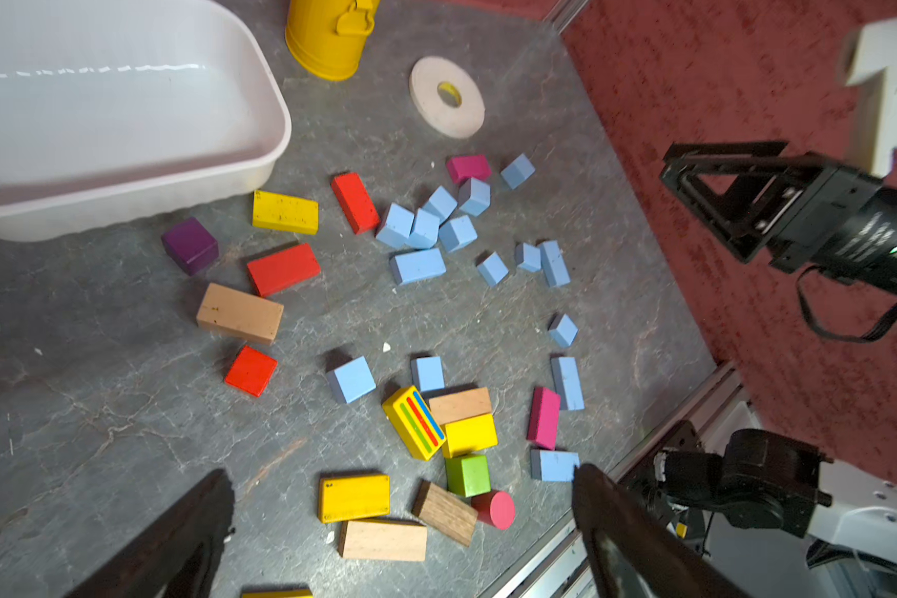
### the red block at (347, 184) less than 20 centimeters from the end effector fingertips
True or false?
false

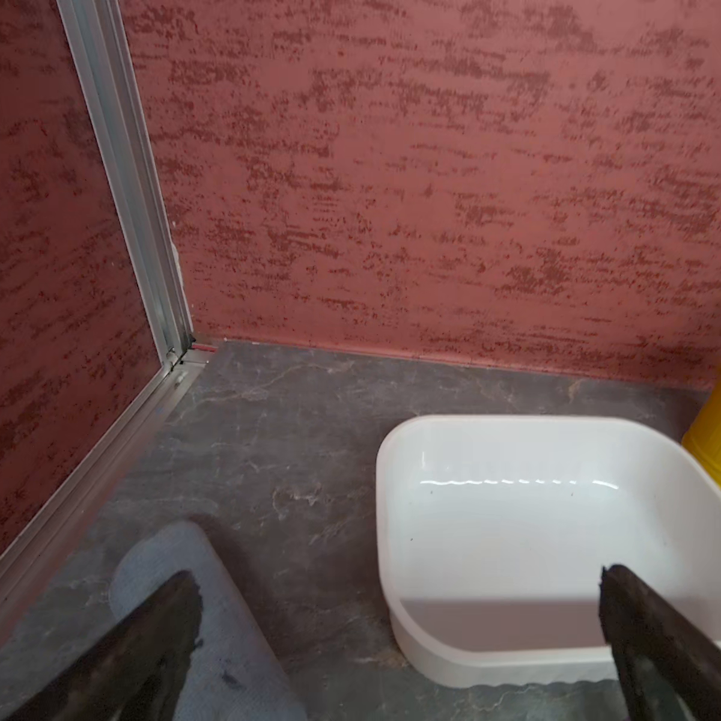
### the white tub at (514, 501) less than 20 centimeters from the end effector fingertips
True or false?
false

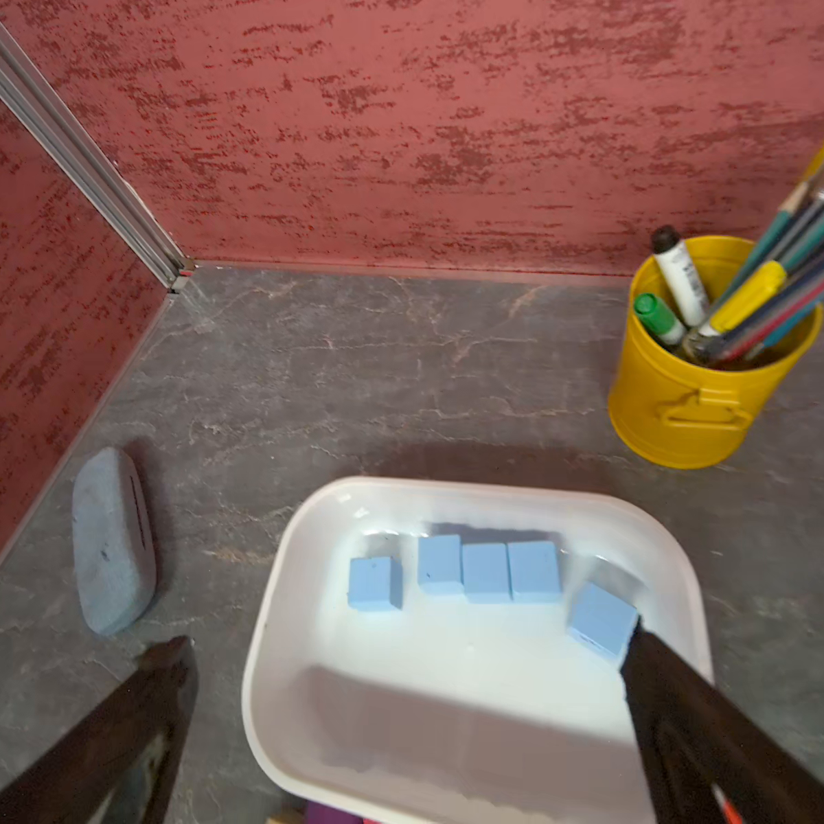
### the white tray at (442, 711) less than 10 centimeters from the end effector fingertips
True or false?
false

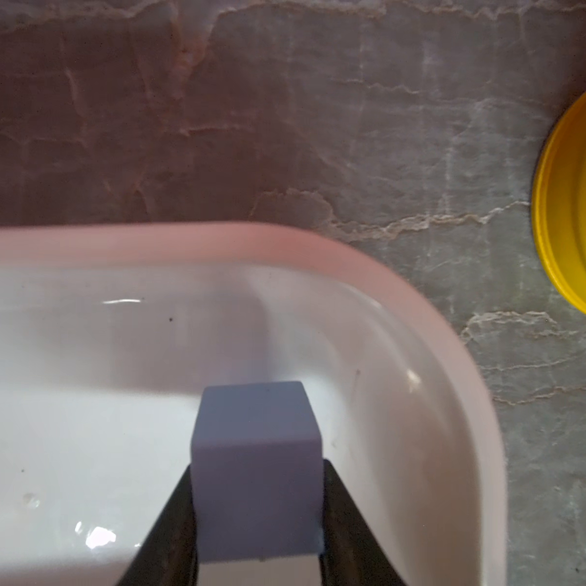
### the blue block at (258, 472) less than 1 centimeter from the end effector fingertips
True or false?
false

